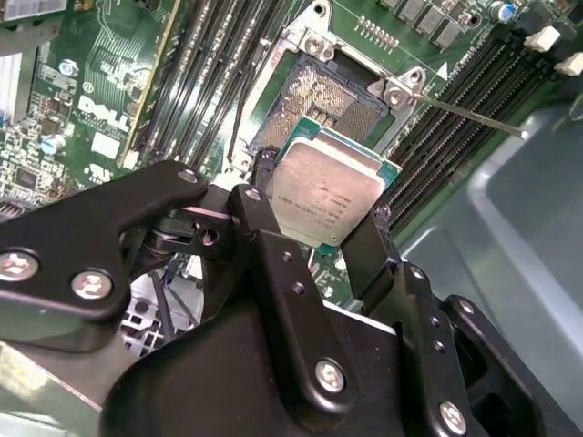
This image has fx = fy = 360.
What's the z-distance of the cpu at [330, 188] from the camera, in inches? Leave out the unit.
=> 5.8
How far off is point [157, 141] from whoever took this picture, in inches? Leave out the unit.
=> 7.5
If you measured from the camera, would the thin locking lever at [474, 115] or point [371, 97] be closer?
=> thin locking lever at [474, 115]
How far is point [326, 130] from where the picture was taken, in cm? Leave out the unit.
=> 13.9
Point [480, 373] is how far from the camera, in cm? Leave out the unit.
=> 10.1
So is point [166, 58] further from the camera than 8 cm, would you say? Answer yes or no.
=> yes
